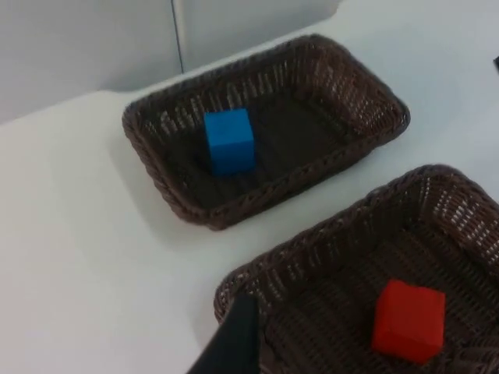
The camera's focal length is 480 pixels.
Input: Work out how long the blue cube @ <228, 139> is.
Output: roughly 0.073 m
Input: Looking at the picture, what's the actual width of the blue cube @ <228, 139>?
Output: roughly 0.050 m
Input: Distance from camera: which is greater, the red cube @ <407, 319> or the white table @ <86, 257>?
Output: the white table
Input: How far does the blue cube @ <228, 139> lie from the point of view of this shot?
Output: roughly 0.517 m
